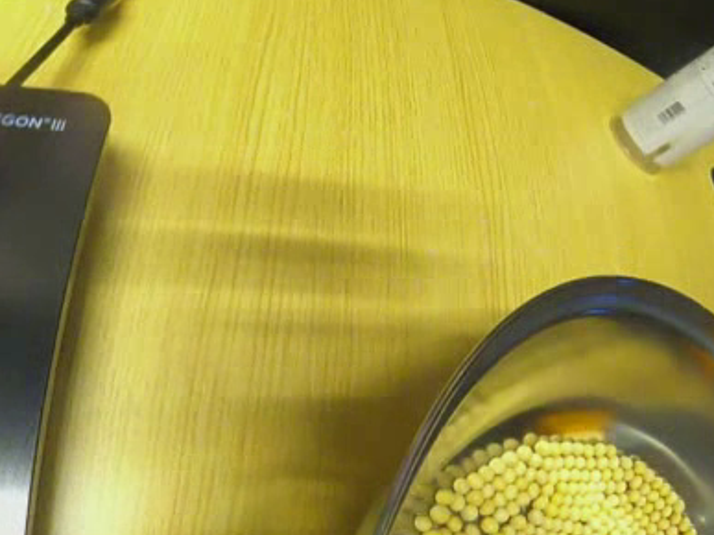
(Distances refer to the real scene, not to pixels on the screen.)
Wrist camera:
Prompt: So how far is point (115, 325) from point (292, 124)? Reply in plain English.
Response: It's about 14.9cm.

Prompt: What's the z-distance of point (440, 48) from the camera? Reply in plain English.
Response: I'd say 37.8cm.

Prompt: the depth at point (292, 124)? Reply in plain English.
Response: Estimated at 29.6cm.

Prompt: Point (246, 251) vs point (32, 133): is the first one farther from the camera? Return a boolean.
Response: True

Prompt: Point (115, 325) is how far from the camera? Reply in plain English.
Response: Somewhere near 21.6cm.

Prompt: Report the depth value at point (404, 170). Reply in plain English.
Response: Roughly 31.0cm.

